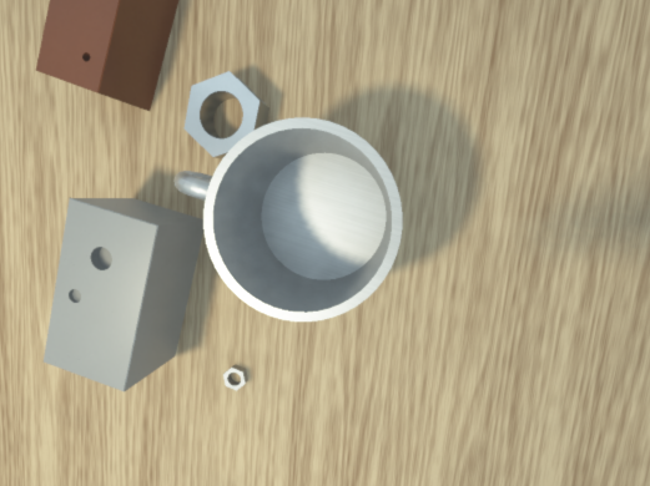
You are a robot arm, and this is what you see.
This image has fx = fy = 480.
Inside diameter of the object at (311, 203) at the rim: 7.8 centimetres
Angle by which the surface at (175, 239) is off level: 90°
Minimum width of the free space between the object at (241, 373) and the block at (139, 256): 3.5 centimetres
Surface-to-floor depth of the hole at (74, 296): 0.3 centimetres
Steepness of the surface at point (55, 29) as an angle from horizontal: 0°
